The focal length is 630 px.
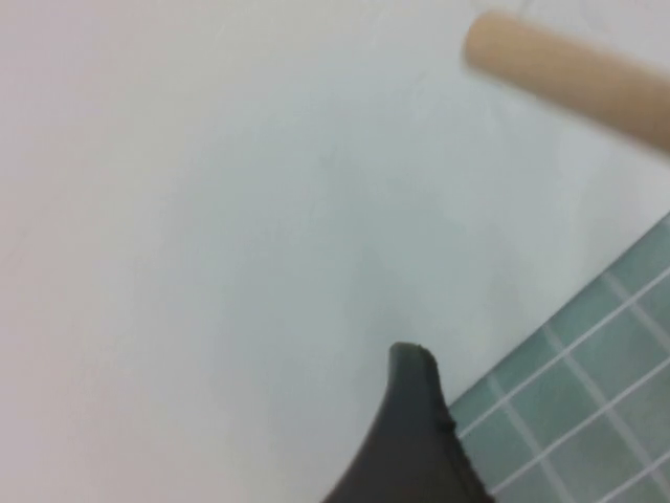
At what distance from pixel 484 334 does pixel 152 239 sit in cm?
21.4

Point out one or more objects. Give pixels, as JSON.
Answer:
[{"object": "peg", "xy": [571, 73]}]

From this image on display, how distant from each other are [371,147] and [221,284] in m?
0.099

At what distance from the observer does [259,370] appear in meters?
0.358

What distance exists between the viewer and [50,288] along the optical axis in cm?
28.7

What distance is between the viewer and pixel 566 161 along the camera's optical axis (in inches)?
13.16

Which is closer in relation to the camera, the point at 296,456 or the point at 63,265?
the point at 63,265

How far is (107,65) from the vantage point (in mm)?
238

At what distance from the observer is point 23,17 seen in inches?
8.76

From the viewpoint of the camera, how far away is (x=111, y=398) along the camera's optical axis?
0.337 metres

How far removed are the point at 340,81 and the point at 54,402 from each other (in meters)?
0.215

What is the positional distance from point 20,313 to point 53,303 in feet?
0.051

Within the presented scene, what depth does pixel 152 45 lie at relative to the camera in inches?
9.35

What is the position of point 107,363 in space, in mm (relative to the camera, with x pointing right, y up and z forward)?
(-111, -52, 321)

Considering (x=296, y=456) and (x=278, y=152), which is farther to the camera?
(x=296, y=456)

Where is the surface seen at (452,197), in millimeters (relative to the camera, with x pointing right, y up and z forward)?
(64, 32, 324)

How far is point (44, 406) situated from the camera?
32.6 centimetres

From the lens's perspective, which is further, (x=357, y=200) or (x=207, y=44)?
(x=357, y=200)
